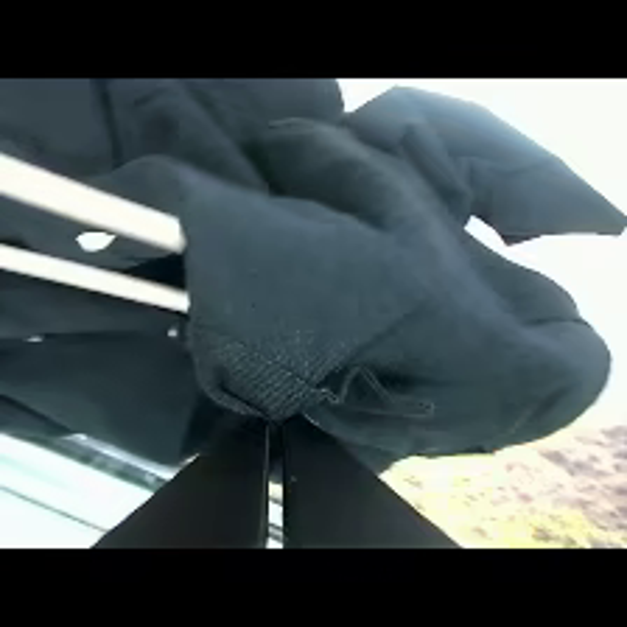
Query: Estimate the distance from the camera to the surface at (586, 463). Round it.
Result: 52 cm
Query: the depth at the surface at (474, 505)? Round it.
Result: 54 cm
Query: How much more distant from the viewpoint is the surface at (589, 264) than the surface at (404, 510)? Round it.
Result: 30 cm
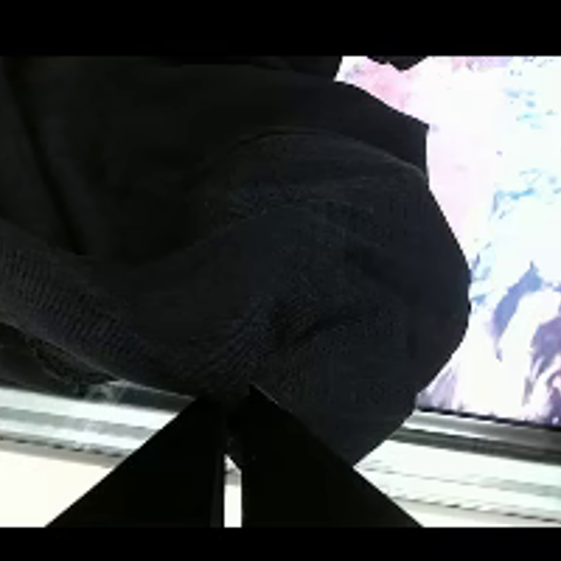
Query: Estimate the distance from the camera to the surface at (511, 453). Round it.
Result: 44 cm
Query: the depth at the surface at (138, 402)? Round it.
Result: 44 cm
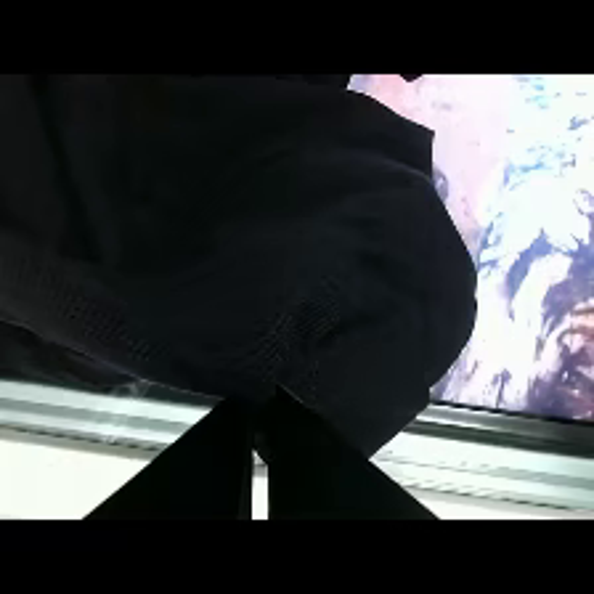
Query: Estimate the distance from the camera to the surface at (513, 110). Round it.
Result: 38 cm
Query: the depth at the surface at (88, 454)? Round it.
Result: 47 cm
